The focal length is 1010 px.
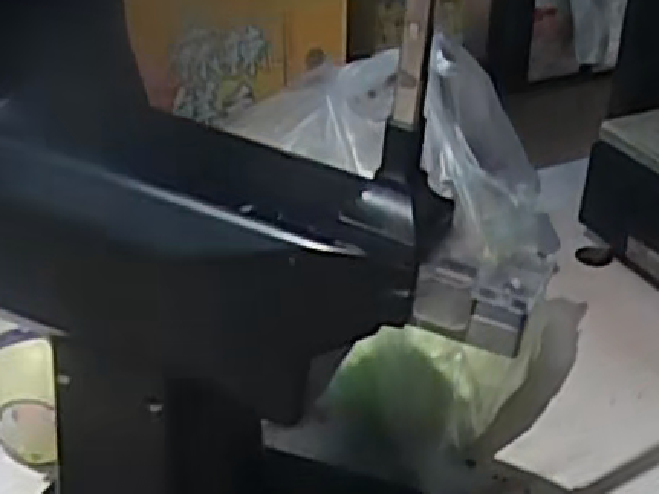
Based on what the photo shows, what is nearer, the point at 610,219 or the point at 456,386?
the point at 456,386

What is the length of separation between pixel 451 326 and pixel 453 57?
0.371 m

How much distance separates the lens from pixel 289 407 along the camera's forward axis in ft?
1.842

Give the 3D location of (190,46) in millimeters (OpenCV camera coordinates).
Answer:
(-335, -491, 2539)

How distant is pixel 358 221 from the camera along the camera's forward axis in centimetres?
48.8

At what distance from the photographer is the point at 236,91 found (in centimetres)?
260.1

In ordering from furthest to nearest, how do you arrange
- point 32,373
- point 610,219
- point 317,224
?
point 610,219 → point 32,373 → point 317,224

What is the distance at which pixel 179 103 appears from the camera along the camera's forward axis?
2.617 m

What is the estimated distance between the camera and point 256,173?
1.750 ft

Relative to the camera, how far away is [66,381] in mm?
610

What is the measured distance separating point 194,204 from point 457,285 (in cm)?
14.0

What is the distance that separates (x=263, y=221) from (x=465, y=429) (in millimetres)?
378

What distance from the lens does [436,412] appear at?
0.811 m

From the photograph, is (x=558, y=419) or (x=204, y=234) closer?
(x=204, y=234)

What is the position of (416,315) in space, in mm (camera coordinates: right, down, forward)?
(43, 34, 498)

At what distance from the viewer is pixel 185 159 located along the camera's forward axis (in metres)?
0.541

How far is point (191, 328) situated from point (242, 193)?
7.7 cm

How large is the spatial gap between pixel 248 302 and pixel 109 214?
0.270 feet

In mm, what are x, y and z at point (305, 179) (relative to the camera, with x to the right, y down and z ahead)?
(-12, -35, 537)

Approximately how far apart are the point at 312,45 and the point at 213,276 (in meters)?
2.221

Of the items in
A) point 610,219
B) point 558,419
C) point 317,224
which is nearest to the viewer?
point 317,224

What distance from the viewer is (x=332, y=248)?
0.498 metres

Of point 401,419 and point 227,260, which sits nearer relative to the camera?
point 227,260
